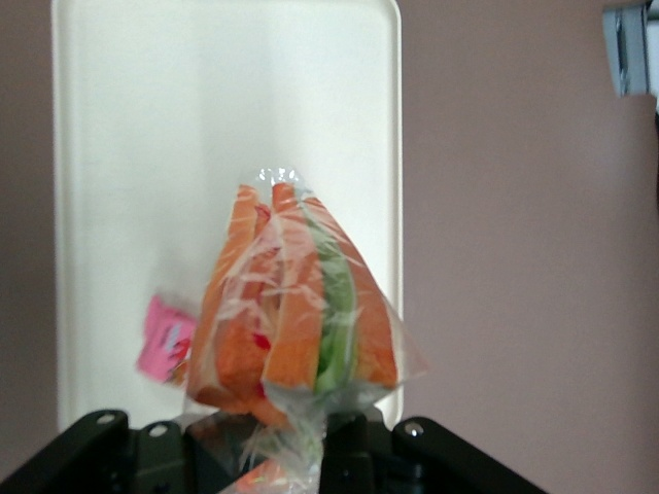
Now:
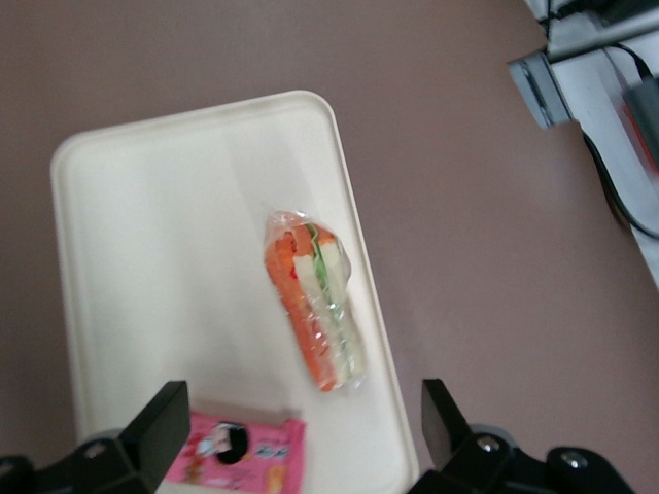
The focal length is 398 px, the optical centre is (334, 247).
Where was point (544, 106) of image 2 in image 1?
[624, 70]
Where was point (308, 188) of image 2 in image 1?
[349, 99]
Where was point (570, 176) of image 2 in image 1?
[628, 156]
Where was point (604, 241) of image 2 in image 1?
[639, 232]
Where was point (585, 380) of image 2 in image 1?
[578, 363]
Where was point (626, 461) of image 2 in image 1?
[591, 443]
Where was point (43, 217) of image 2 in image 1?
[25, 56]
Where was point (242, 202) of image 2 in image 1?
[271, 96]
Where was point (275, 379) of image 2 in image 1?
hidden
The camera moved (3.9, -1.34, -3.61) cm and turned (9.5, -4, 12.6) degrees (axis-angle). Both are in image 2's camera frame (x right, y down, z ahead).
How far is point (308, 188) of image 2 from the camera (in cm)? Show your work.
Same point in image 1: (349, 99)
Lens distortion: small
With the camera's turn undone = (349, 99) rotated by (-9.5, 4, -12.6) degrees = (351, 167)
Parallax in x = 351 − 308 = 43 px
Pixels from centre = 351 − 334 = 17 px
Depth = (focal length × move right − pixels from centre × move ahead) ÷ parallax = (398 × 3.9 − 17 × (-3.61)) ÷ 43 = (1552.2 − (-61.37)) ÷ 43 = 1613.57 ÷ 43 = 37.5 cm
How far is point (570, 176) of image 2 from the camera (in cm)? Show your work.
Same point in image 1: (628, 156)
Lens distortion: small
With the camera's turn undone = (628, 156) rotated by (-9.5, 4, -12.6) degrees = (640, 155)
Parallax in x = 640 − 570 = 70 px
Pixels from centre = 640 − 334 = 306 px
Depth = (focal length × move right − pixels from centre × move ahead) ÷ parallax = (398 × 3.9 − 306 × (-3.61)) ÷ 70 = (1552.2 − (-1104.66)) ÷ 70 = 2656.86 ÷ 70 = 38.0 cm
